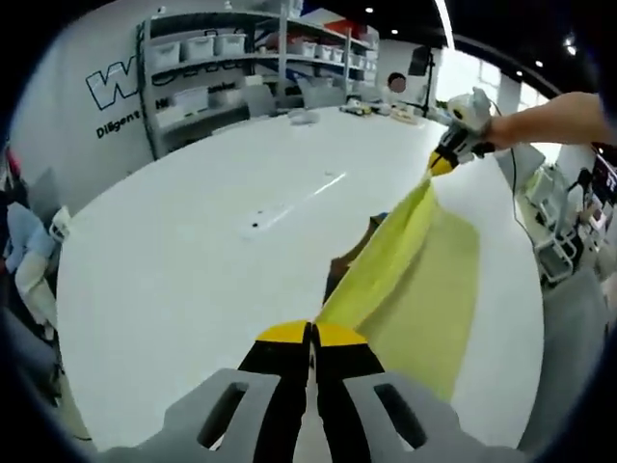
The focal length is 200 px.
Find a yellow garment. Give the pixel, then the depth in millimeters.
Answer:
[425, 270], 263 millimeters

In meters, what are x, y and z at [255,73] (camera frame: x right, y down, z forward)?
(-0.761, -2.109, 2.081)

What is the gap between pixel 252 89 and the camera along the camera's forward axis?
166.2 centimetres

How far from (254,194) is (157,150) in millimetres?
2098

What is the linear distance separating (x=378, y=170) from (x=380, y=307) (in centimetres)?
38.0

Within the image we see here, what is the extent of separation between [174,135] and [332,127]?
6.286 ft

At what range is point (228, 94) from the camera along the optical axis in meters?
1.603

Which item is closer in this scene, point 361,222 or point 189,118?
point 361,222

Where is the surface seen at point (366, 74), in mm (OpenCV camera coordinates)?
(1220, -3507, 3507)

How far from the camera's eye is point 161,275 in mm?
237

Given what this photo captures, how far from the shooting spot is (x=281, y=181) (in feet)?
1.402

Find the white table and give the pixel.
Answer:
(192, 260)

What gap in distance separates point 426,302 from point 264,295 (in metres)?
0.207

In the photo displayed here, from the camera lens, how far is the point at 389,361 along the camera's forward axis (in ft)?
0.571

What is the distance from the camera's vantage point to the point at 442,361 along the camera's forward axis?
0.544ft

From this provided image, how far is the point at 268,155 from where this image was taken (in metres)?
0.534

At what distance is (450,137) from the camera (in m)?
0.294

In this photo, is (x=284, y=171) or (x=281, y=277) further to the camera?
(x=284, y=171)

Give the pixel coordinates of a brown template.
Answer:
(350, 258)

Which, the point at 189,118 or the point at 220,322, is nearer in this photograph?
the point at 220,322
